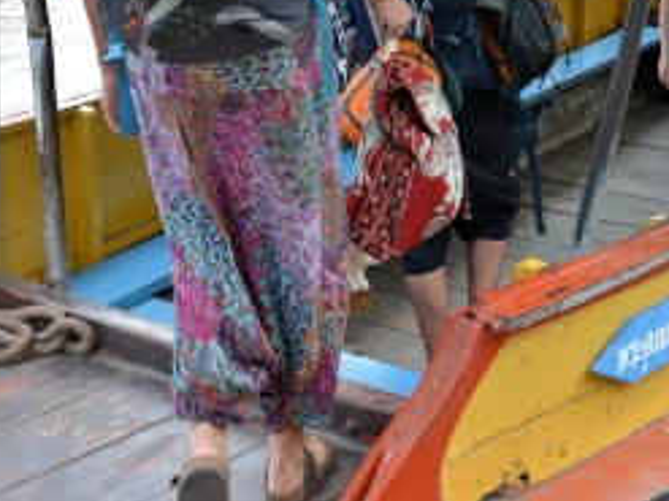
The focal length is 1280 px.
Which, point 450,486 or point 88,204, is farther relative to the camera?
point 88,204

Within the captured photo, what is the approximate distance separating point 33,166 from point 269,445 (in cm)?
129

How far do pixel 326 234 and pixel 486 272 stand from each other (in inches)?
36.0

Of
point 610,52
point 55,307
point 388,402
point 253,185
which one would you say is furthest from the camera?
point 610,52

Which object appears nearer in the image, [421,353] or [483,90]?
[483,90]

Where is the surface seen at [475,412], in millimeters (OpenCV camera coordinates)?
(280, 322, 2555)

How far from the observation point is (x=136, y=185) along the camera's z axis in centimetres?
396

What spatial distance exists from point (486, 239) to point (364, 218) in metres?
0.45

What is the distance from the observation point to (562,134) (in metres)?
5.77

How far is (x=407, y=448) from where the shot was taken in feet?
8.00

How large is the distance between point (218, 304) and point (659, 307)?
42.1 inches

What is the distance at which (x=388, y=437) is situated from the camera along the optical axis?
8.16 feet

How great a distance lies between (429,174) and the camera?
9.35 feet

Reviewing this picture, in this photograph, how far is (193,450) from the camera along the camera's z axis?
8.26 ft

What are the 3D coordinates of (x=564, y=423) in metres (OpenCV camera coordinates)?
(0.50, 0.38, 2.79)

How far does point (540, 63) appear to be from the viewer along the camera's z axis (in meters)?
3.08

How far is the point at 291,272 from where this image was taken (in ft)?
8.00

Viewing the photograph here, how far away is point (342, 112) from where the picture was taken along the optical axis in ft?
10.3

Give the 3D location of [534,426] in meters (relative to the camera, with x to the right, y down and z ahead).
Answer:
(0.43, 0.37, 2.72)

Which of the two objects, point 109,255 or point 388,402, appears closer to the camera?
point 388,402

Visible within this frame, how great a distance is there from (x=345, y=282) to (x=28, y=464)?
2.77ft

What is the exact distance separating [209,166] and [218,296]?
9.8 inches

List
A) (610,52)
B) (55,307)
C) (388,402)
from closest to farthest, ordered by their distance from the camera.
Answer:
(388,402) < (55,307) < (610,52)
